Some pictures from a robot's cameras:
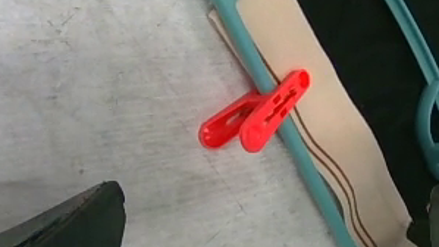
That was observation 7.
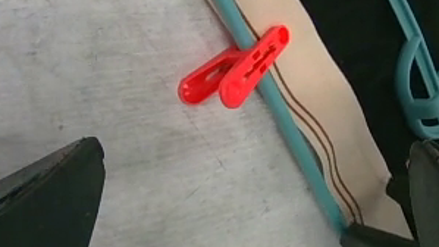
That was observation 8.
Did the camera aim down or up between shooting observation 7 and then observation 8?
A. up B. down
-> B. down
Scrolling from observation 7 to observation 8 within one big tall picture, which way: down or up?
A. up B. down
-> B. down
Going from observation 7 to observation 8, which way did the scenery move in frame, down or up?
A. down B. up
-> B. up
